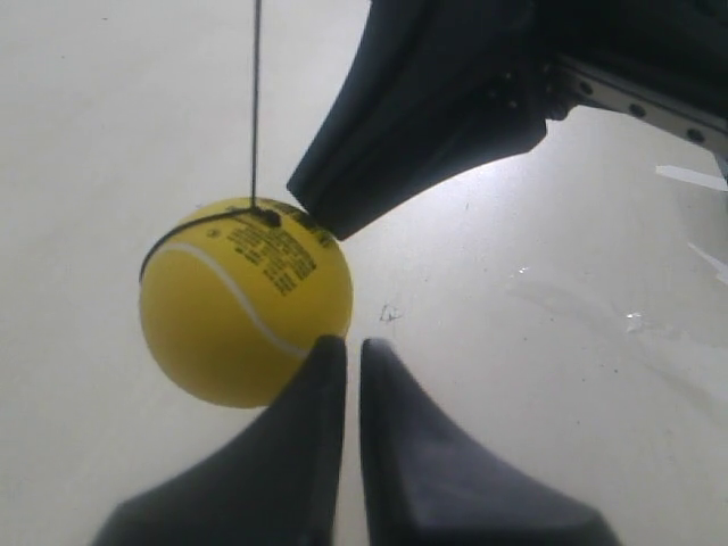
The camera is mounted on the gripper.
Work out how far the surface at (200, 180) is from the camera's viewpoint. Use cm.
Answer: About 33.3 cm
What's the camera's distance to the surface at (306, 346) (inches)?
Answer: About 4.9 in
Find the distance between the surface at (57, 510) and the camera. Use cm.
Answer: About 19.0 cm
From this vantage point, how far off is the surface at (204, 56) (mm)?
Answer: About 453 mm
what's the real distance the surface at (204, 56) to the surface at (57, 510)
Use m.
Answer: About 0.359 m
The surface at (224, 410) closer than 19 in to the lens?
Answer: Yes
